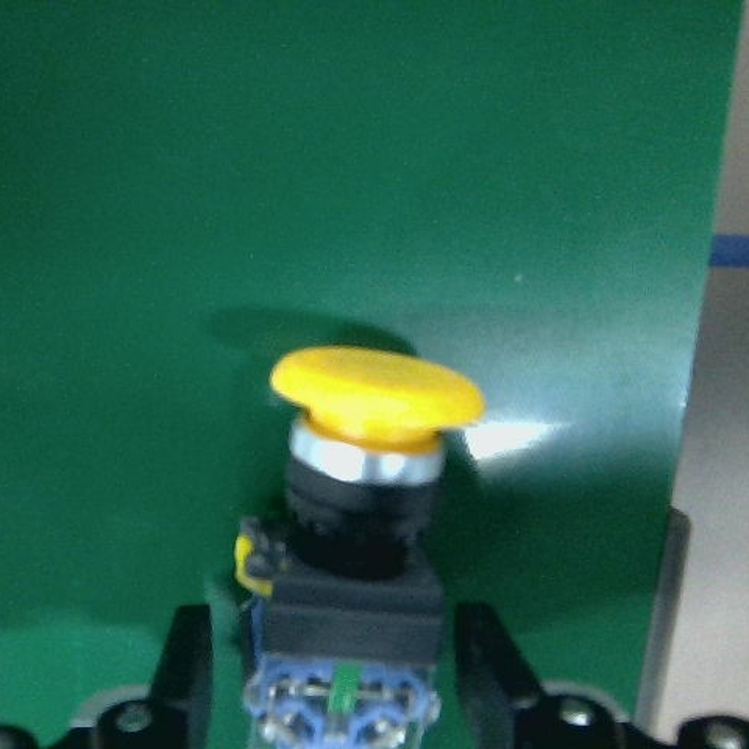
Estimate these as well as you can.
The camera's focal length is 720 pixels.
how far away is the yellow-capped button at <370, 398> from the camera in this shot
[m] Around 0.126 metres.
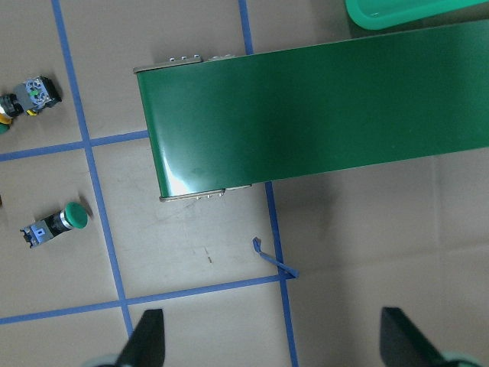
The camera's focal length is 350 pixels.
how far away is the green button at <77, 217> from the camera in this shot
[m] Around 0.472 metres.
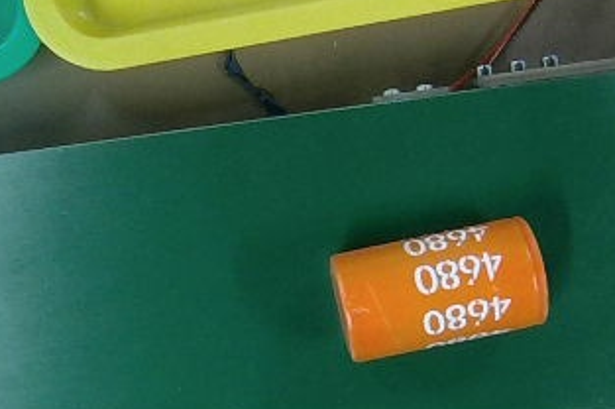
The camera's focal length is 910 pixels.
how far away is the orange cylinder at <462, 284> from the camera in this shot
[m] Around 0.371 metres.
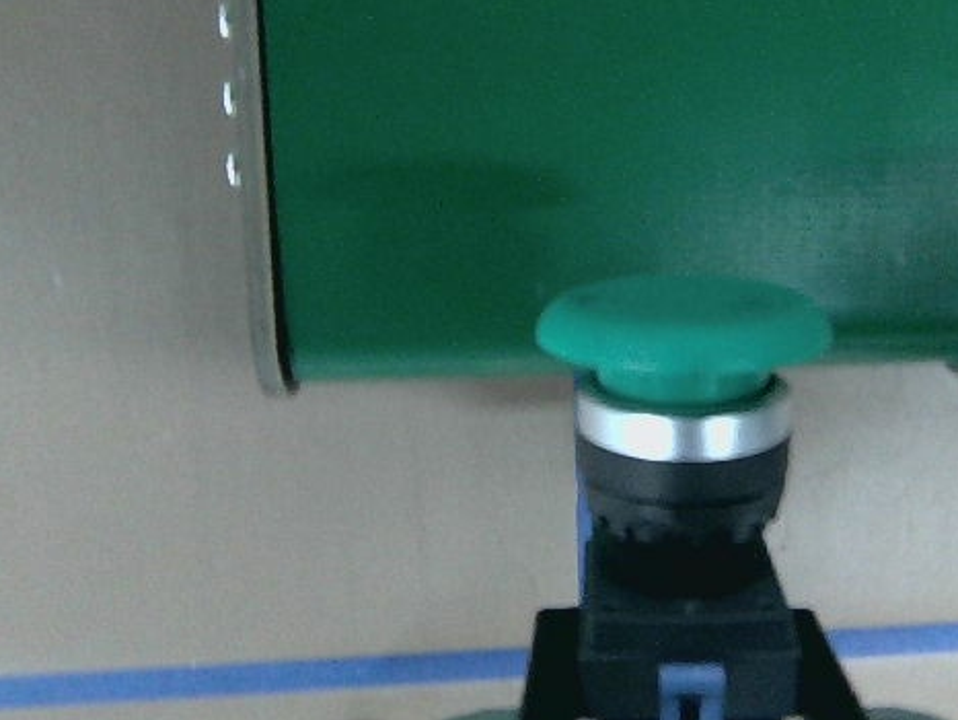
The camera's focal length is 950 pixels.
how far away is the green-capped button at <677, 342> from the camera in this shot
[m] Around 0.129 metres.
